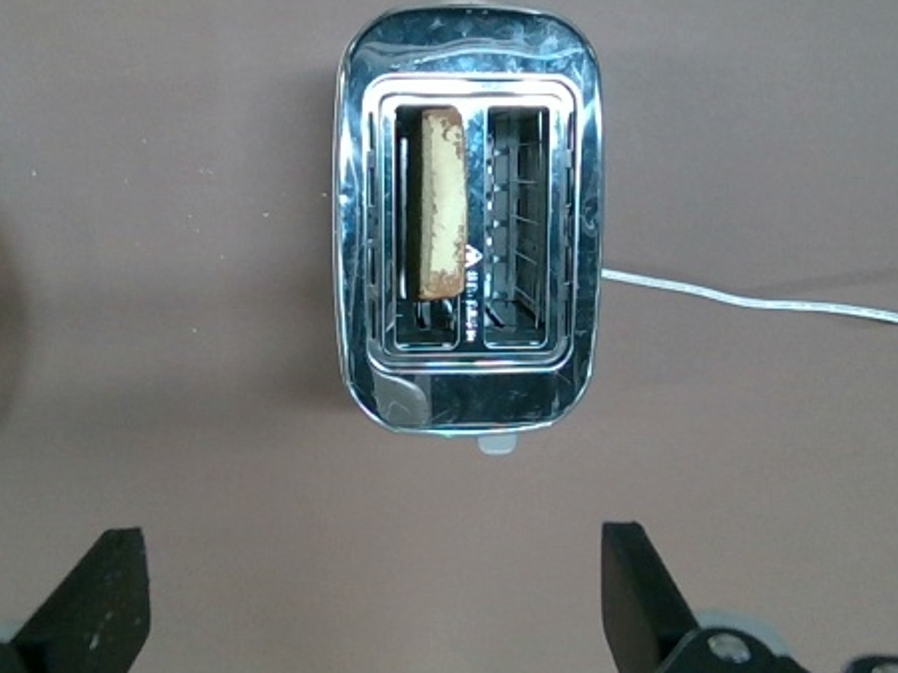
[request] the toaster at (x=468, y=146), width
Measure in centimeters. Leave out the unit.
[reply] 15.5
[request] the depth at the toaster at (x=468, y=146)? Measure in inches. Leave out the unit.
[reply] 17.4
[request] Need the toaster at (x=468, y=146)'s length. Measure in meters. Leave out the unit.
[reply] 0.250
